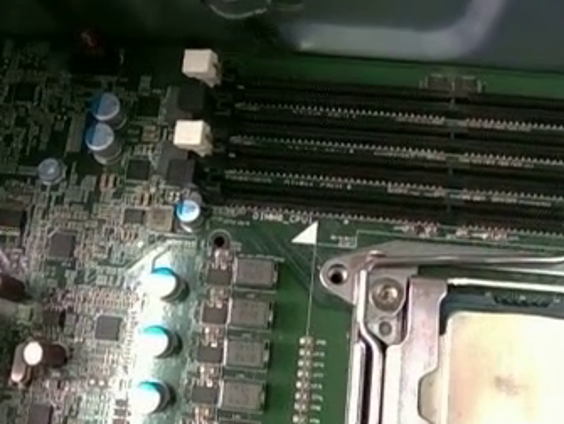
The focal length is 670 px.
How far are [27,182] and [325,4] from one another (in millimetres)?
96

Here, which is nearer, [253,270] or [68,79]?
[253,270]

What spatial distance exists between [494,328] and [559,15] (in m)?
0.079

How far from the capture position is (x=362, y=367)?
165 mm

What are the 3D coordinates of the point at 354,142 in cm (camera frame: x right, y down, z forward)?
(2.0, -1.9, 18.3)

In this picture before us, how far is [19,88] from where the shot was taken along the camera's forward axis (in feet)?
0.634

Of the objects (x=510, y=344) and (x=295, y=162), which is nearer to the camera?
(x=510, y=344)

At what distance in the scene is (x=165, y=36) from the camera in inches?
7.54

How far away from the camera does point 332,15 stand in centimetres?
18.2

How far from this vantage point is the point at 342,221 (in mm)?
179

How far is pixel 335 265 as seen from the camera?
17.6cm

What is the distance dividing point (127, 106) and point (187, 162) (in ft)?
0.122

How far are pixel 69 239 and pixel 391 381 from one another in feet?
0.304

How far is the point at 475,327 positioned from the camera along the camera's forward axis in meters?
0.163

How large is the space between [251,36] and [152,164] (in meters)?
0.046

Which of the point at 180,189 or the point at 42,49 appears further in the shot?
the point at 42,49

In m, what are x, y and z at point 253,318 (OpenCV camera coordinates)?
(-0.007, 0.027, 0.168)

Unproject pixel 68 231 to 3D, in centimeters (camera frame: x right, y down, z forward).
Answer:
(-5.9, 0.5, 18.2)

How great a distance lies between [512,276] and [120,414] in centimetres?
10.6

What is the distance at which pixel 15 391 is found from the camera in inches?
6.76

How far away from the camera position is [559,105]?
0.597 ft
